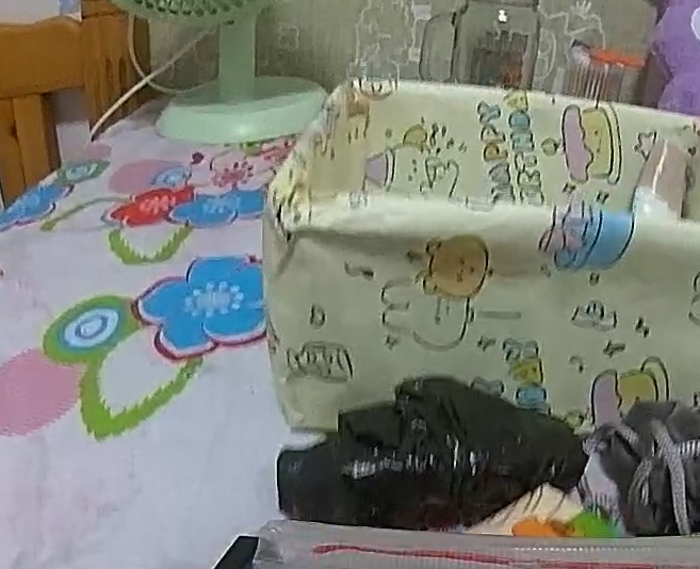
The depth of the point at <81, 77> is 689mm.
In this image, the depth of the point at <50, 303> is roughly 343mm.
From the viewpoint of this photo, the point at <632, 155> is 317mm away.
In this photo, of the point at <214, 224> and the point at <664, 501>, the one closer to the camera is the point at <664, 501>.
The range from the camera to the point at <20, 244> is 409mm.
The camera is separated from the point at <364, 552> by 99mm.
